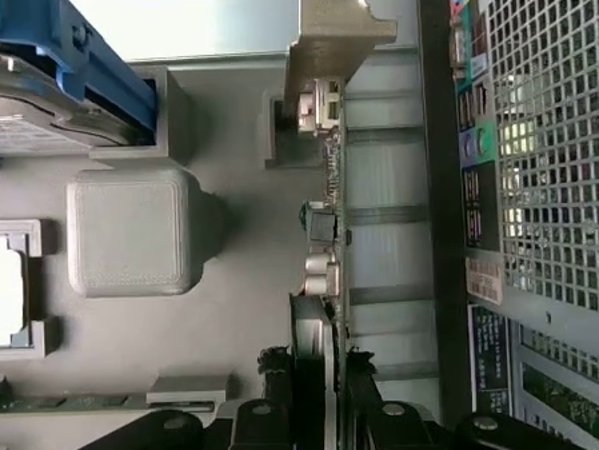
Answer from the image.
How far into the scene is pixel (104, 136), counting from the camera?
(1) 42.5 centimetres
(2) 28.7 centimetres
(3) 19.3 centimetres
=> (3)
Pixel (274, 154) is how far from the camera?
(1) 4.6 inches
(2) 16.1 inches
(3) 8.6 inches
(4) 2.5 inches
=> (3)
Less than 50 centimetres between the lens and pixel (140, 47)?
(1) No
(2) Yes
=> (2)
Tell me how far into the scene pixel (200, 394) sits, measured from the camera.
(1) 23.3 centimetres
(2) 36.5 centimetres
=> (1)
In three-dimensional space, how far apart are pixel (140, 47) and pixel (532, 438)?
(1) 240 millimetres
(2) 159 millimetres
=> (1)
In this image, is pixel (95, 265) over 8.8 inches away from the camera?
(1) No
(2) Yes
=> (1)
